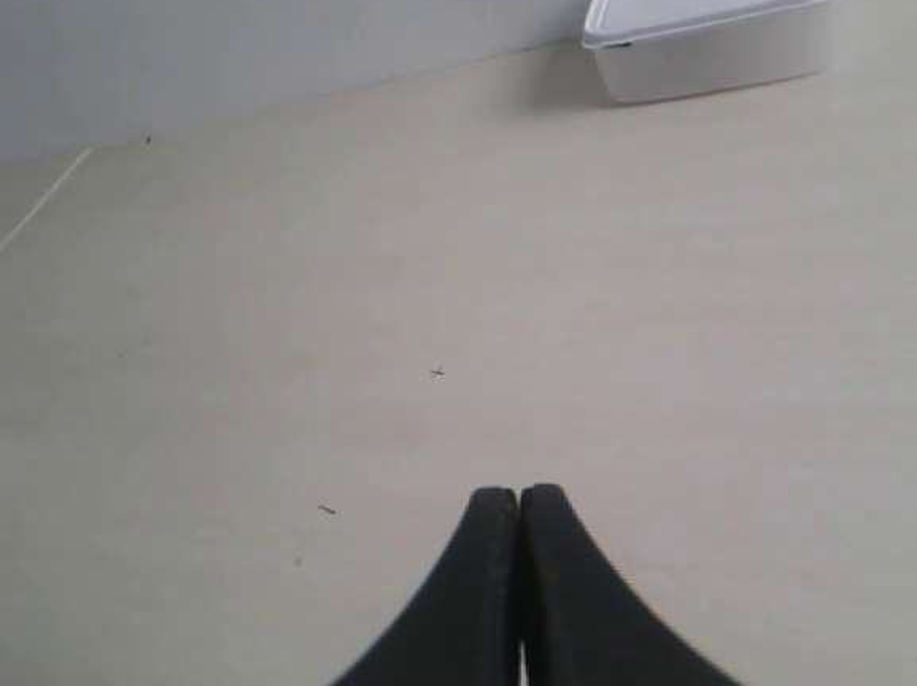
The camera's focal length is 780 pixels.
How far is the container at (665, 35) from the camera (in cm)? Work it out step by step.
Real span ≈ 17.3 cm
Edges: (584, 38), (836, 38)
Span in the image = 836 − 584 = 252 px
Distance = focal length × real span ÷ span in the image = 780 × 17.3 ÷ 252 = 53.5 cm
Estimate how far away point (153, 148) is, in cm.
93.9
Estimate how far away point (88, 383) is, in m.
0.65
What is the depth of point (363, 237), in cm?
64.1
